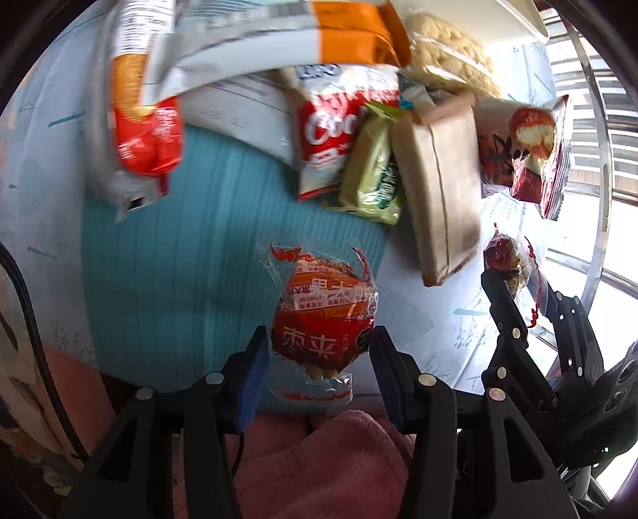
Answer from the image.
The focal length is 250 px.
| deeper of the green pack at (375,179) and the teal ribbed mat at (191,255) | The teal ribbed mat |
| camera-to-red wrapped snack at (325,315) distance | 94 millimetres |
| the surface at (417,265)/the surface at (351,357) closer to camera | The surface at (351,357) |
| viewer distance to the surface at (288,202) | 121 millimetres |
